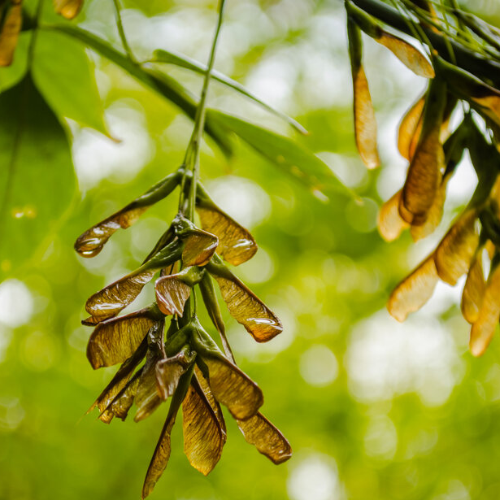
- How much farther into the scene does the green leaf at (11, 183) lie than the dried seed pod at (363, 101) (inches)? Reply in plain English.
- The green leaf at (11, 183) is 2.8 in farther back.
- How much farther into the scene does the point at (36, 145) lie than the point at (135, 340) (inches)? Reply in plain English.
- The point at (36, 145) is 5.2 in farther back.
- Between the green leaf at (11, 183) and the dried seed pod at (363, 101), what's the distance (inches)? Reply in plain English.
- roughly 5.6 in
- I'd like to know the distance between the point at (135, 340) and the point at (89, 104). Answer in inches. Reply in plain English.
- I'd say 7.7 in.
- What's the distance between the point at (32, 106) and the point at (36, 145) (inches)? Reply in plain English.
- ~0.6 in
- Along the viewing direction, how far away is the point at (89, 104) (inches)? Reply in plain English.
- Close to 14.9 in.
